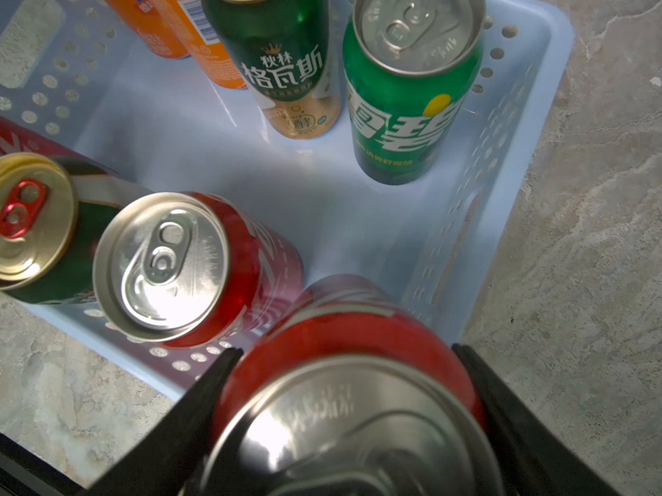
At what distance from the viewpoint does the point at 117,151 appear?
256 millimetres

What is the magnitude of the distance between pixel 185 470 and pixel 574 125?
326 mm

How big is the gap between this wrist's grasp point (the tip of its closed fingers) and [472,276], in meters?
0.082

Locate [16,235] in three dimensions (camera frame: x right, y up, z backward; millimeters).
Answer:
(-132, 5, -123)

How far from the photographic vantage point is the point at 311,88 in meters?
0.176

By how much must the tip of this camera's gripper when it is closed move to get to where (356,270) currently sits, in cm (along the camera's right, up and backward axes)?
(1.6, 3.3, -12.0)

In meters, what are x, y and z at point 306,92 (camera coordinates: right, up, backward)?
(-0.015, 0.093, -0.178)

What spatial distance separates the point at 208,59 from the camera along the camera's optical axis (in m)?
0.212

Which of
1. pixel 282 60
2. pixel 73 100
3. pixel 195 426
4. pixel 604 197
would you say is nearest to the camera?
pixel 195 426

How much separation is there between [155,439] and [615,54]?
1.332ft

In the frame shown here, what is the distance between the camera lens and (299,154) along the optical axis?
0.240 meters

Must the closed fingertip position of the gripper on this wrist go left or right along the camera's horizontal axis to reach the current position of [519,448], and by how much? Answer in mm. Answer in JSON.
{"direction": "right", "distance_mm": 36}

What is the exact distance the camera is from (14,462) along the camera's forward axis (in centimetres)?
22.6

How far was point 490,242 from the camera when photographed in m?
0.133

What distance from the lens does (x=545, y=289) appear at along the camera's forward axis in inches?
8.05

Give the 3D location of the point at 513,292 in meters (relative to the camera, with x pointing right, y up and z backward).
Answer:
(0.138, -0.031, -0.206)

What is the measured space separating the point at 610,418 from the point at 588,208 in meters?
0.143

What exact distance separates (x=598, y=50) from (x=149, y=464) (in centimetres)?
40.1

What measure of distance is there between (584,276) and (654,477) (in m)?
0.127

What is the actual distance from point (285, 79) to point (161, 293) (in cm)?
12.6

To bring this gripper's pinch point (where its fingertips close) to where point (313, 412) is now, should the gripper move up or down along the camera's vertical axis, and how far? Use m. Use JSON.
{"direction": "up", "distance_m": 0.018}

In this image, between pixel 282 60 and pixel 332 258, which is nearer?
pixel 282 60

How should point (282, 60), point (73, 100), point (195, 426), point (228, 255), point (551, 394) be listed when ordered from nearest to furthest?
point (195, 426) < point (228, 255) < point (282, 60) < point (551, 394) < point (73, 100)

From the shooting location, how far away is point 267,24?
13.5 cm

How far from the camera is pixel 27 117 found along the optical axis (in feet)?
0.743

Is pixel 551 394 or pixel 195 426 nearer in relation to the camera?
pixel 195 426
